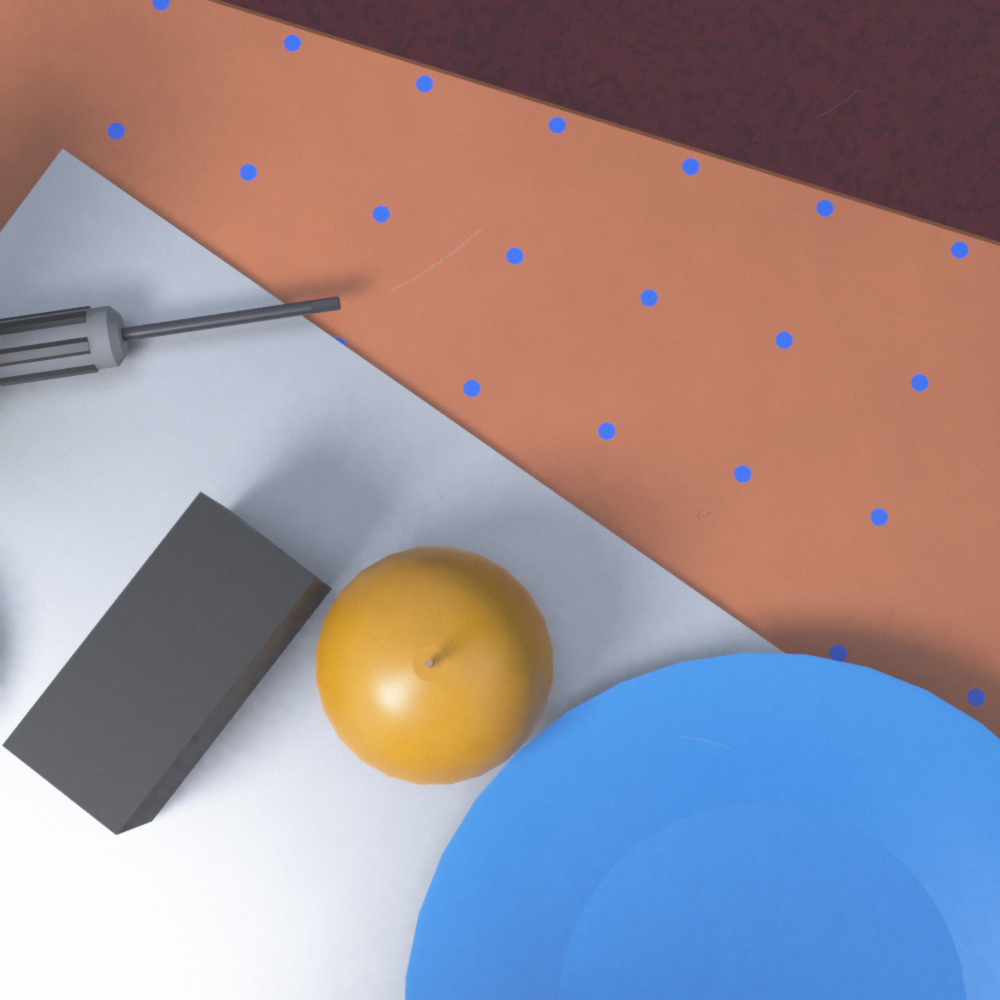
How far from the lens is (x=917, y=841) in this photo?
24.99 inches

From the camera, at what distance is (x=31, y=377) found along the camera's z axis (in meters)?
0.64

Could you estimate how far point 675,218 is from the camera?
2.183 feet

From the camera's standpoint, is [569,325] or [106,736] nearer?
[106,736]

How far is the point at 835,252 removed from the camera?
2.178 feet

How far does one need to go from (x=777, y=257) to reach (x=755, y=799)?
190 millimetres

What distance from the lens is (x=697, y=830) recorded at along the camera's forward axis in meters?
0.64

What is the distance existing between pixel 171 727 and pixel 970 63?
3.192ft

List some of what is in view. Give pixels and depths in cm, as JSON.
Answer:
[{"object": "block", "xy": [166, 667], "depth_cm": 59.0}]

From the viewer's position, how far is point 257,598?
23.29 inches

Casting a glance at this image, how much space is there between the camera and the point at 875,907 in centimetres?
63.5

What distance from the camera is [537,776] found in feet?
2.05

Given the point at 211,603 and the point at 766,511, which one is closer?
the point at 211,603

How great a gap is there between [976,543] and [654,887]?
0.16 meters

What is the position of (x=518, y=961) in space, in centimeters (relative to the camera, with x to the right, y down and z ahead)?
(0.6, 15.5, 62.9)

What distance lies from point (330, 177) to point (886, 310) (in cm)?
20.2

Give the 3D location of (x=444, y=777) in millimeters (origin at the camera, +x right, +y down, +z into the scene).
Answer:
(-18, 88, 594)
